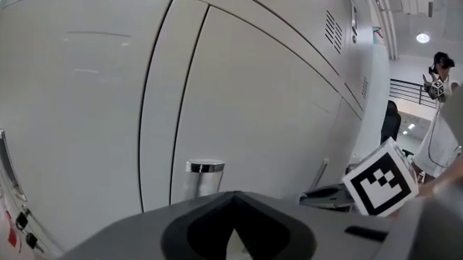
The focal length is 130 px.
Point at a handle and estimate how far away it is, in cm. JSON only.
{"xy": [203, 173], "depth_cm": 12.8}
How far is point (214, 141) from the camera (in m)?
0.123
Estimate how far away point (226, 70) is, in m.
0.106
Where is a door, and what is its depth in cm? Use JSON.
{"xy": [249, 111], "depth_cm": 12.9}
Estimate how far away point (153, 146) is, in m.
0.098
